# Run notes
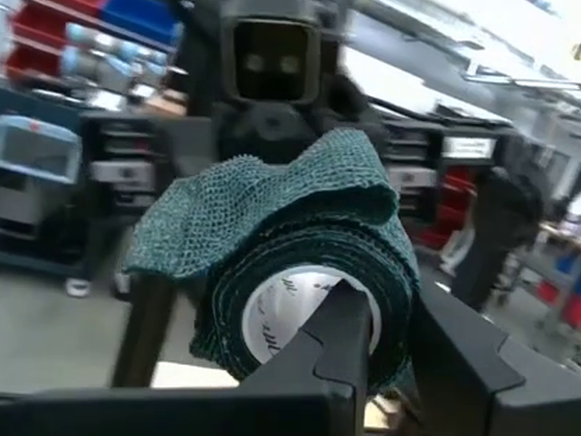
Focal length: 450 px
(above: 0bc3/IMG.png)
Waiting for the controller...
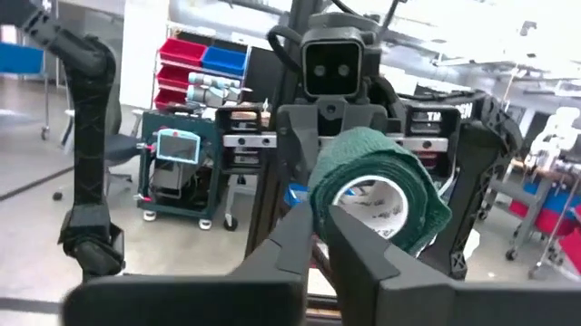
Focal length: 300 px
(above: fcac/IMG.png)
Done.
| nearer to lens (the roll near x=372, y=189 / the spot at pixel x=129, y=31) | the roll near x=372, y=189 |
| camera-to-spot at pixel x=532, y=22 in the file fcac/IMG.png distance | 12.6 feet |
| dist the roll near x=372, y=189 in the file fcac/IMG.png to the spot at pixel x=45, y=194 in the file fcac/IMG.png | 9.9 feet |
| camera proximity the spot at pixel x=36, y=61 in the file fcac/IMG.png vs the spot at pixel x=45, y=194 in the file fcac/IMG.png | the spot at pixel x=45, y=194 in the file fcac/IMG.png |
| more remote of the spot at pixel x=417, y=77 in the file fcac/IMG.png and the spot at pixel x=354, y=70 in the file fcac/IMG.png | the spot at pixel x=417, y=77 in the file fcac/IMG.png |
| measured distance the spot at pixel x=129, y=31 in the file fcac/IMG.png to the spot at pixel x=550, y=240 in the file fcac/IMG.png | 18.5 feet |
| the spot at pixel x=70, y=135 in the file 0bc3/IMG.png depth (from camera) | 6.6 feet |
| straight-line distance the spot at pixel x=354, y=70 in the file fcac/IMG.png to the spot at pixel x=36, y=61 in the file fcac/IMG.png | 14.0 feet |
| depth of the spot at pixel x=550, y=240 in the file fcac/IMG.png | 8.8 feet |
